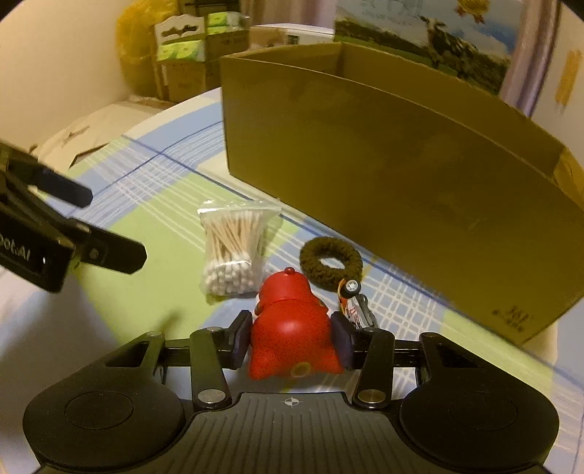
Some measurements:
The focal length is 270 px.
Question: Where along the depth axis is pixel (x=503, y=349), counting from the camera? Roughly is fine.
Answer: approx. 16 cm

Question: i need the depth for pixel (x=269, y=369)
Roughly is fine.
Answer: approx. 11 cm

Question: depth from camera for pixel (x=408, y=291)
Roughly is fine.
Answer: approx. 20 cm

